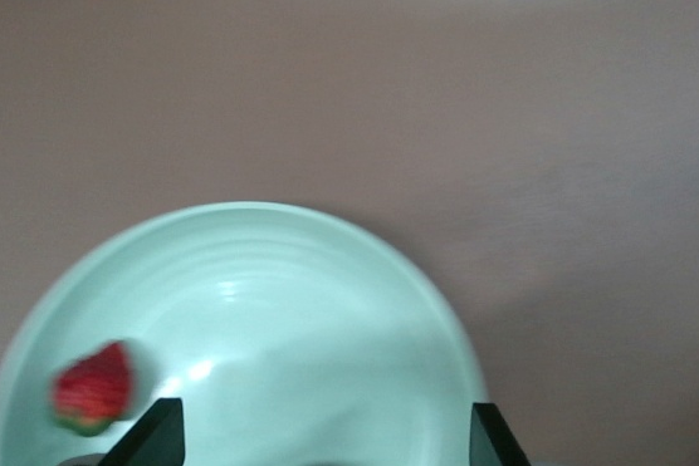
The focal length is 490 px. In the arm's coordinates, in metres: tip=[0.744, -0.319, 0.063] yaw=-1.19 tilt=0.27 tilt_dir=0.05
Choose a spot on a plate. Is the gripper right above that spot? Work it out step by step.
Plate: at (313, 356)
Going straight down, the gripper lands at: (325, 402)
Offset right in the image: about -0.005 m
Offset up in the image: about 0.020 m
Image right, in the arm's axes = (cos(yaw), sin(yaw)) = (cos(-1.19), sin(-1.19)) = (0.372, -0.928)
Image up, in the arm's axes = (-sin(yaw), cos(yaw)) = (0.928, 0.372)
Move = offset right * image right + offset up * image up = -0.005 * (0.372, -0.928) + 0.020 * (0.928, 0.372) = (0.017, 0.012) m
Goal = tip + move = (0.744, -0.319) + (0.017, 0.012) = (0.761, -0.307) m
Length of the move = sqrt(0.017^2 + 0.012^2) = 0.021 m
Lined up (within 0.02 m)? 0.021 >= 0.02, so no
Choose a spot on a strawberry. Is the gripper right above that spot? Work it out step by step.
Strawberry: at (93, 390)
Going straight down, the gripper lands at: (325, 402)
Offset right in the image: about -0.092 m
Offset up in the image: about 0.010 m
Image right, in the arm's axes = (cos(yaw), sin(yaw)) = (cos(-1.19), sin(-1.19)) = (0.372, -0.928)
Image up, in the arm's axes = (-sin(yaw), cos(yaw)) = (0.928, 0.372)
Move = offset right * image right + offset up * image up = -0.092 * (0.372, -0.928) + 0.010 * (0.928, 0.372) = (-0.025, 0.089) m
Goal = tip + move = (0.744, -0.319) + (-0.025, 0.089) = (0.719, -0.230) m
Length of the move = sqrt((-0.025)^2 + 0.089^2) = 0.092 m
Lined up (within 0.02 m)? 0.092 >= 0.02, so no
